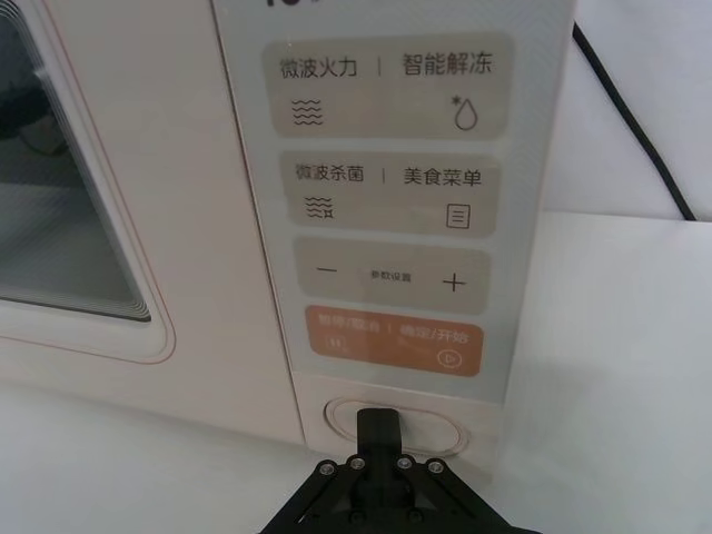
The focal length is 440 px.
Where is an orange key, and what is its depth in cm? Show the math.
Position in the image: (394, 342)
Endpoints: (307, 327), (481, 352)
Apparent size = √((481 - 307)² + (352 - 327)²) = 176 px
Real size ≈ 5.8 cm
Distance from the camera = focal length · real size / apparent size = 440 · 5.8 / 176 = 14.5 cm
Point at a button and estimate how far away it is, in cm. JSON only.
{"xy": [429, 431], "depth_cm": 16.9}
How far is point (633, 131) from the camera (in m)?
0.35
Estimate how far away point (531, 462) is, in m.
0.20
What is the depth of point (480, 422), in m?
0.16
